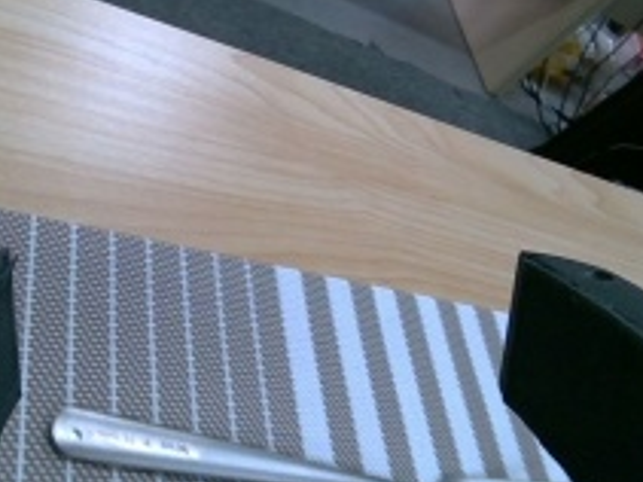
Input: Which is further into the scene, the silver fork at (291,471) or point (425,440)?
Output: Point (425,440) lies farther out.
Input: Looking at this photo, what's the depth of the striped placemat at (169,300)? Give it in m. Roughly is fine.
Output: 0.21 meters, roughly.
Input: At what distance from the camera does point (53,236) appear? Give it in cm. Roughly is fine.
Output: That's 20 centimeters.
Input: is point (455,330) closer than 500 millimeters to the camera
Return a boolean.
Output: true
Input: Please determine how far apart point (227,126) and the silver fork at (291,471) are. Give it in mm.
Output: It's about 140 millimeters.
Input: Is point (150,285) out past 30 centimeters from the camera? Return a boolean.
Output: false
